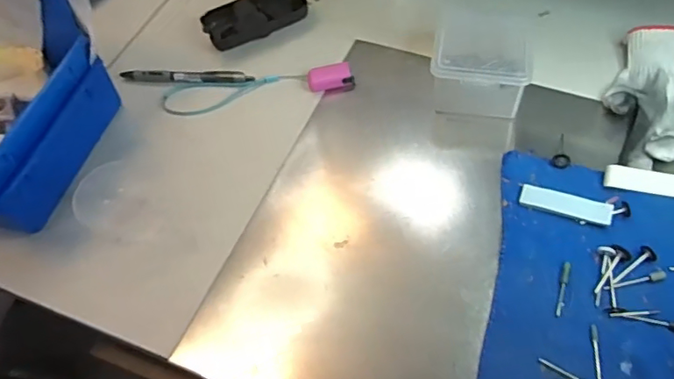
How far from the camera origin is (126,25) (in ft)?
2.123

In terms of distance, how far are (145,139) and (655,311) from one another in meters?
0.479

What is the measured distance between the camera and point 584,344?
0.389m

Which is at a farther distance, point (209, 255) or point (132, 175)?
point (132, 175)

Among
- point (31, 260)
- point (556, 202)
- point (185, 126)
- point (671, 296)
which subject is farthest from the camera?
point (185, 126)

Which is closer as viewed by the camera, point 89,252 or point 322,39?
point 89,252

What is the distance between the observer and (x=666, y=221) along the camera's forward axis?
0.431 metres

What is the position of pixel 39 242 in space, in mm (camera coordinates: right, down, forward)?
(-256, 46, 506)

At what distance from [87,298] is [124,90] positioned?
22.3cm

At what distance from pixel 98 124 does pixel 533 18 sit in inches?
18.27

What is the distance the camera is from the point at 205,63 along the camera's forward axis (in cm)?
59.1

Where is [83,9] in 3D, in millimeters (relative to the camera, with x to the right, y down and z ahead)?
(-217, -156, 499)

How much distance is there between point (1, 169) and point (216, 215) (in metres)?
0.165

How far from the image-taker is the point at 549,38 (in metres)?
0.563

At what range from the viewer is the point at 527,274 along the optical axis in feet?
1.395

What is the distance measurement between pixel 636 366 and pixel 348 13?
45.9cm

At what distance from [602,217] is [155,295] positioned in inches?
14.91

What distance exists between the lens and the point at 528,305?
16.23 inches

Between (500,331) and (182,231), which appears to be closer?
(500,331)

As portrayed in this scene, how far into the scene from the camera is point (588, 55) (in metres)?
0.544

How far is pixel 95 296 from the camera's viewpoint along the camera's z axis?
1.550ft

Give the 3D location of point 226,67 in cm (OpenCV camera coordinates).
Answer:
(-11.3, -12.8, 58.6)

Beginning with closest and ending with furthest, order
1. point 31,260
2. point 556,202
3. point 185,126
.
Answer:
1. point 556,202
2. point 31,260
3. point 185,126
